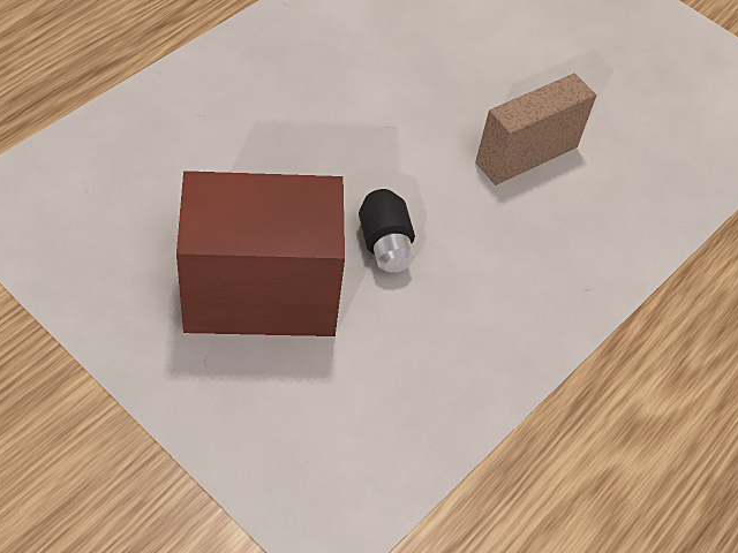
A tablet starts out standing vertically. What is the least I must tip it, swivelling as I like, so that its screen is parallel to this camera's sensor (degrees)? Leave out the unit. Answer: 55
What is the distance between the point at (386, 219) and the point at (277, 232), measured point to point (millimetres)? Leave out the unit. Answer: 73
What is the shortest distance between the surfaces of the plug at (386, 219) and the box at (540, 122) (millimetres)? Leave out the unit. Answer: 54
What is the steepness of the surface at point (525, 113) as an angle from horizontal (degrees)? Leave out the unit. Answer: 0
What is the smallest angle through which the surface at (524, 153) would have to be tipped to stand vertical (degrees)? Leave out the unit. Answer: 0
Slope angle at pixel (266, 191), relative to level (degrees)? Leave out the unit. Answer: 0
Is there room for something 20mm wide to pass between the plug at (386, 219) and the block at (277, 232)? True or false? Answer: False
